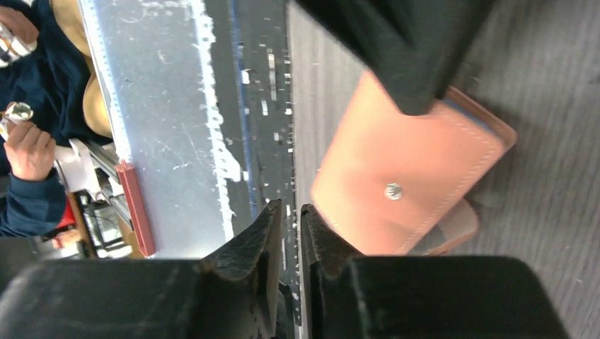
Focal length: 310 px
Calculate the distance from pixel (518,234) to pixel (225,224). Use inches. 11.7 inches
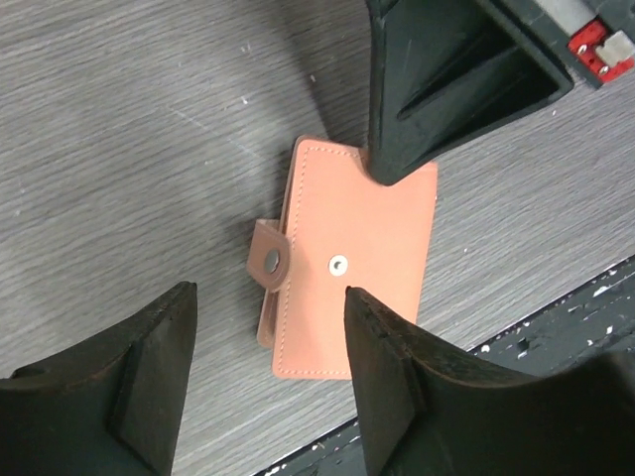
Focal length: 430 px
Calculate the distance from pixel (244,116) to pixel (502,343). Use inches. 7.8 inches
